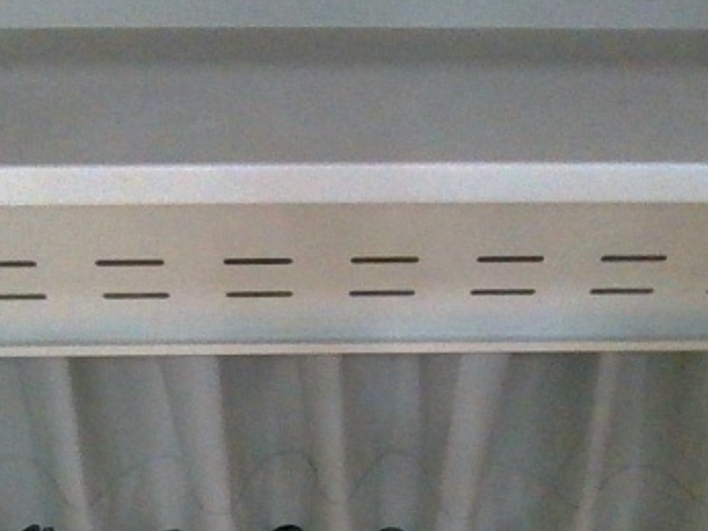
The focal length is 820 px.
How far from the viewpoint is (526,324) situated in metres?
0.613

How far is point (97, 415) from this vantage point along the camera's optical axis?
70.3cm

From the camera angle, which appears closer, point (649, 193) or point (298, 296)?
point (649, 193)

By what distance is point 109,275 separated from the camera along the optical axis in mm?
529

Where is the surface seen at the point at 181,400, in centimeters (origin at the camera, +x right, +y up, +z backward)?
(-14.2, -11.1, -66.2)

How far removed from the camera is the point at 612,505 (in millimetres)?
778

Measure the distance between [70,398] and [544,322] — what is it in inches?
15.11

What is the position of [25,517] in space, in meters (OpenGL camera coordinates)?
(-0.307, -0.235, -0.726)

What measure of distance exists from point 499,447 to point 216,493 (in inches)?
10.44

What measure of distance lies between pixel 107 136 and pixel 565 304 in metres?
0.345

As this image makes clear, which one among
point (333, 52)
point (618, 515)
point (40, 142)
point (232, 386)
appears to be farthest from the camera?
point (618, 515)

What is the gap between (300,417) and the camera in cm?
69.2

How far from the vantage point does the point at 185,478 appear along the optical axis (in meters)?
0.734

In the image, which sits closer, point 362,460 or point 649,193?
point 649,193

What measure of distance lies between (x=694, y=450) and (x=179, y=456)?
0.457m

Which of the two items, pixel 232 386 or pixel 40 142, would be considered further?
pixel 232 386

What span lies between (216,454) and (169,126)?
1.134 ft

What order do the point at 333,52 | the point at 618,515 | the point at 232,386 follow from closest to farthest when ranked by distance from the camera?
1. the point at 333,52
2. the point at 232,386
3. the point at 618,515

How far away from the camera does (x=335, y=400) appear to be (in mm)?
662

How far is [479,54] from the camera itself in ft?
1.748

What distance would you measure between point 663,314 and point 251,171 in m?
0.368

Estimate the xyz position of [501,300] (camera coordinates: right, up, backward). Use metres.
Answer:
(0.104, -0.026, -0.591)

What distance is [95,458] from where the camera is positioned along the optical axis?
0.712 metres
